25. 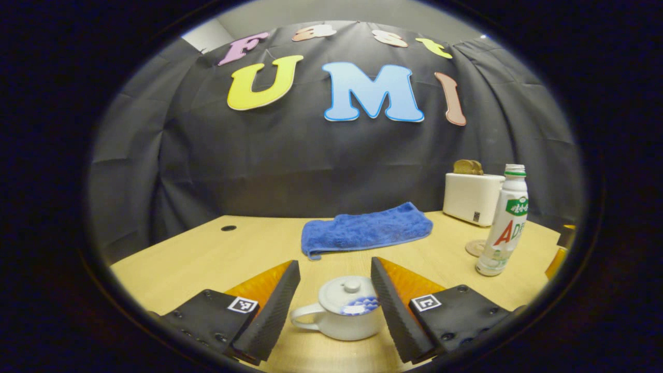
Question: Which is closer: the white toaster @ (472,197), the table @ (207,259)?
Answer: The table

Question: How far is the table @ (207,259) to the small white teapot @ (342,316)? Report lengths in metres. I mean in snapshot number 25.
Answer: ~0.361m

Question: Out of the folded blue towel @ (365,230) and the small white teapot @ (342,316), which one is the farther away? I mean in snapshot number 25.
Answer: The folded blue towel

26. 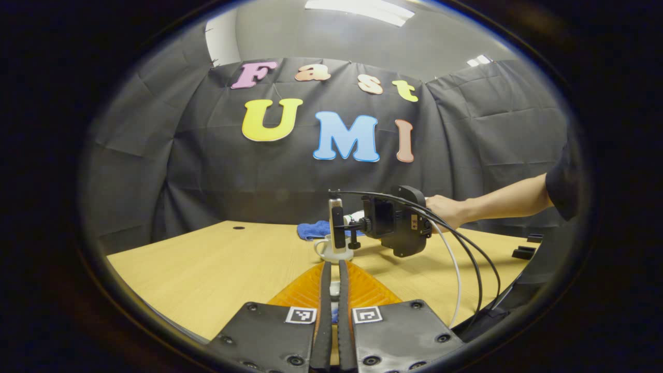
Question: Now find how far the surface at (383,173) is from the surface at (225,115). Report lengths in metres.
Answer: ~1.032m

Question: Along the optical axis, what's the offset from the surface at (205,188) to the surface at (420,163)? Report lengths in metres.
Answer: ~0.269m

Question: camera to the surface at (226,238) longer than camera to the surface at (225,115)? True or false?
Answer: False

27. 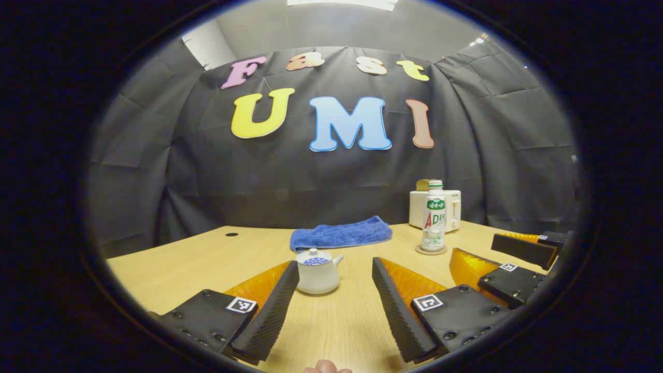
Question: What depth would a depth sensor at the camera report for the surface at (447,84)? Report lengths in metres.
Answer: ~0.701m

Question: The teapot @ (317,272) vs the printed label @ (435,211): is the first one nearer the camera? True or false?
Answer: True

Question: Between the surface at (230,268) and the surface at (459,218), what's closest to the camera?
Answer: The surface at (230,268)

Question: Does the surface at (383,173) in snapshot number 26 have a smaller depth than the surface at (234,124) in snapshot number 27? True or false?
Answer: False

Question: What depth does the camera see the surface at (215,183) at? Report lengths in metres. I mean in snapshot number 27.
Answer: ~0.697m

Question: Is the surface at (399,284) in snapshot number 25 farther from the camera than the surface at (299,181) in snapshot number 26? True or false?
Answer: False

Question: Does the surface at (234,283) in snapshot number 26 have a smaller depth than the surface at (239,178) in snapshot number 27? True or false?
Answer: True

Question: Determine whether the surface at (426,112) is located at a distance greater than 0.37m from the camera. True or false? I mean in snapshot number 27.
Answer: True

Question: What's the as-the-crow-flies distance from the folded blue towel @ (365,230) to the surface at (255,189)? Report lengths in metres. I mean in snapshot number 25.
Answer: ~0.436m

